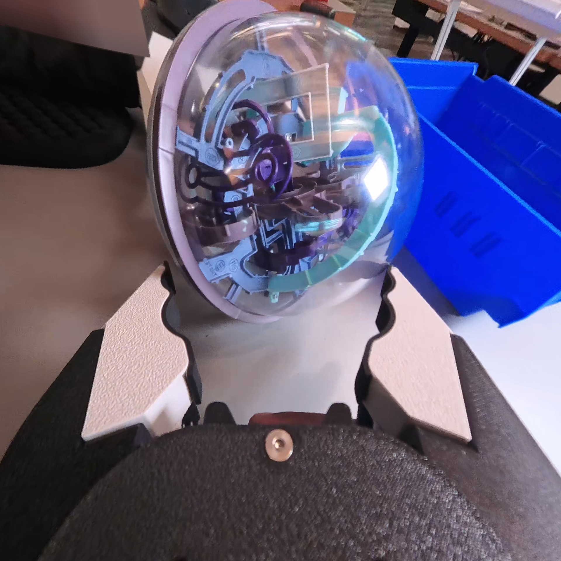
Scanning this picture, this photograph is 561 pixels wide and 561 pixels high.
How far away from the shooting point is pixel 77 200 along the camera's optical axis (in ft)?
0.73

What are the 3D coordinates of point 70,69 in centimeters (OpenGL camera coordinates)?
(-22.7, 22.8, -25.5)

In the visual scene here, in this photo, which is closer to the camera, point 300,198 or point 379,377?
point 379,377

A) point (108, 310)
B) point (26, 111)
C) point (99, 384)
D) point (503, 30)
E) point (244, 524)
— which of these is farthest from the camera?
point (503, 30)

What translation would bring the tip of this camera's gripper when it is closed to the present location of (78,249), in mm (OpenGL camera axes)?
(-170, 12, -45)

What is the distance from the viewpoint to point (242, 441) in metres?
0.05

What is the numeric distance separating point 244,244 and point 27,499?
89 mm

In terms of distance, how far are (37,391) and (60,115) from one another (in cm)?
28.0

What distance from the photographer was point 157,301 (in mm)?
96

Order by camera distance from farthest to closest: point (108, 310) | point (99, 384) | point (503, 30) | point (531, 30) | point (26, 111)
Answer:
point (503, 30), point (531, 30), point (26, 111), point (108, 310), point (99, 384)

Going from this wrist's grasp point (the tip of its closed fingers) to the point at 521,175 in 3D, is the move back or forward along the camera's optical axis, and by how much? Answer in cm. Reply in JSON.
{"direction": "forward", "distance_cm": 14.6}

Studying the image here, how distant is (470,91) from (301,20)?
0.37 metres

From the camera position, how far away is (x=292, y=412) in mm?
161

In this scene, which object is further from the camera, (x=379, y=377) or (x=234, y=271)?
(x=234, y=271)

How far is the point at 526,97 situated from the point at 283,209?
388 millimetres

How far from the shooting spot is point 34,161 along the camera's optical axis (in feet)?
0.76

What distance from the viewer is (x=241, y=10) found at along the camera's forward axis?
0.10 metres

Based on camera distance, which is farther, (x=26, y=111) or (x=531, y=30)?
(x=531, y=30)

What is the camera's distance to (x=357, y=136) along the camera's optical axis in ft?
0.32

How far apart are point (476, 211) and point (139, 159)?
1.100ft

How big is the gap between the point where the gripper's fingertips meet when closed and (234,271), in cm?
5.1

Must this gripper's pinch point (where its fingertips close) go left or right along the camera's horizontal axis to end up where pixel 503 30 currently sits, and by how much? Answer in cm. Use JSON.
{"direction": "right", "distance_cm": 108.9}

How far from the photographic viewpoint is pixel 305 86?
98 millimetres

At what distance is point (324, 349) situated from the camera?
18.8 cm

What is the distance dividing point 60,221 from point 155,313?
0.654 ft

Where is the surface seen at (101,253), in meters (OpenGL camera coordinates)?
(-0.151, 0.023, -0.199)

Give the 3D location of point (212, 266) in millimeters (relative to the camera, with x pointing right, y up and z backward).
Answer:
(-30, 6, -103)
